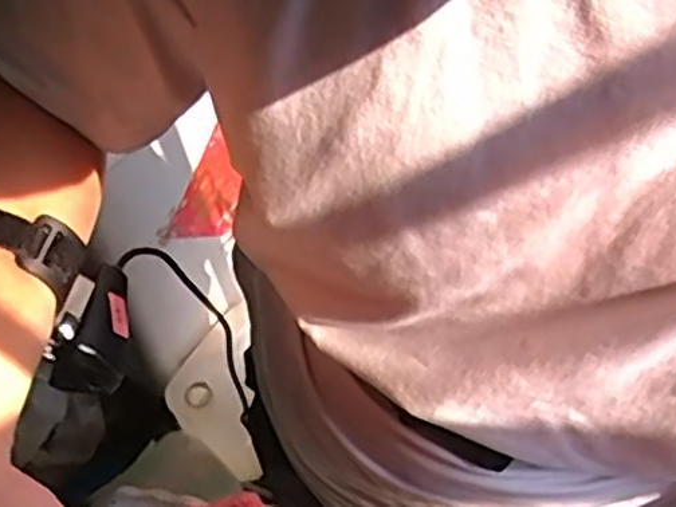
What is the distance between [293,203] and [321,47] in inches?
2.67

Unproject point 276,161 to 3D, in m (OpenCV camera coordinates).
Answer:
(-0.024, -0.036, 0.314)

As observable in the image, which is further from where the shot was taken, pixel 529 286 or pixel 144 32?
pixel 144 32

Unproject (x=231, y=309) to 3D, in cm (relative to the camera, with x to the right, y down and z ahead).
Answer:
(-18.8, 9.9, 141.0)

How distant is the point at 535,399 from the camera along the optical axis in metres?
0.33

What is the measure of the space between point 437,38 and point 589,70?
0.05m

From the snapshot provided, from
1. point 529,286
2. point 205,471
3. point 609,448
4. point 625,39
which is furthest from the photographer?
point 205,471

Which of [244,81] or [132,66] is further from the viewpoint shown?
[132,66]

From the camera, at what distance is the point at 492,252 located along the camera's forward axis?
0.29m

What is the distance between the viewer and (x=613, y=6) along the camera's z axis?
0.23 metres

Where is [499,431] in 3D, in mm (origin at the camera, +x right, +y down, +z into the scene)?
(73, 80, 353)

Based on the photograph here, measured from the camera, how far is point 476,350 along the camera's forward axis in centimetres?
33.1

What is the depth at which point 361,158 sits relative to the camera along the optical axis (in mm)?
289

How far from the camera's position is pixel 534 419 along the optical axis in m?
0.34

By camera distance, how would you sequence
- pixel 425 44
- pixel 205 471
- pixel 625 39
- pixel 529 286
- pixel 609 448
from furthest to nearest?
pixel 205 471
pixel 609 448
pixel 529 286
pixel 425 44
pixel 625 39

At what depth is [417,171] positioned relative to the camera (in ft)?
0.92

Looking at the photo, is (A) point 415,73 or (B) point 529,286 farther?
(B) point 529,286

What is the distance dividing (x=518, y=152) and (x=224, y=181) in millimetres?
947

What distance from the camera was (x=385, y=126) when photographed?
278mm

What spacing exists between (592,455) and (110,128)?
0.938 feet

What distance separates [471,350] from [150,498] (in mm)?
596

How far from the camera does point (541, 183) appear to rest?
0.26m

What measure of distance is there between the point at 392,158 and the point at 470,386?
10.8 centimetres
